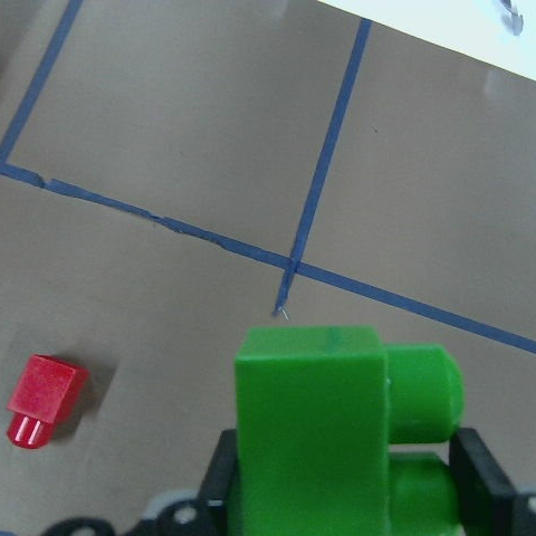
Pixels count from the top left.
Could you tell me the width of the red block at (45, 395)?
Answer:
The red block at (45, 395) has a width of 3.8cm.
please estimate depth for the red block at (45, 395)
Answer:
The distance from the camera to the red block at (45, 395) is 34.2cm.
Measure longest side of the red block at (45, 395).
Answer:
In the real world, the longest dimension of the red block at (45, 395) is about 6.0cm.
